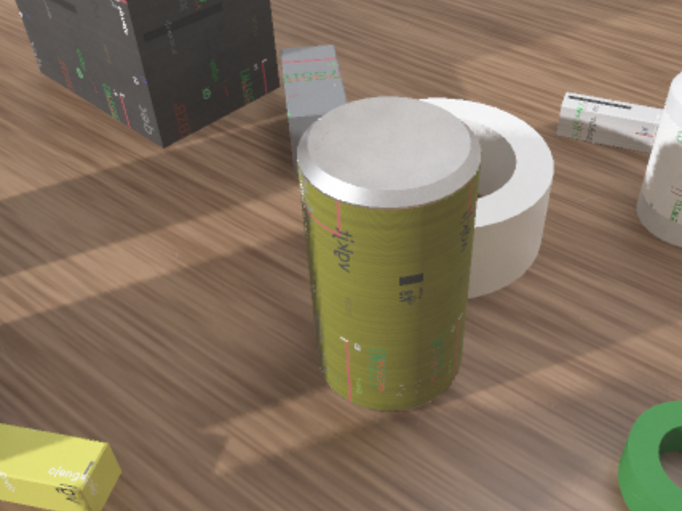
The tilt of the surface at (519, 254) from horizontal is 90°.
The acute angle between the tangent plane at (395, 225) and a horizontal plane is 90°.
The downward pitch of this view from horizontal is 44°.
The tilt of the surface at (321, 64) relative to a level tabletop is 0°.
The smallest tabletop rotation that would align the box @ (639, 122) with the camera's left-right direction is 23°.
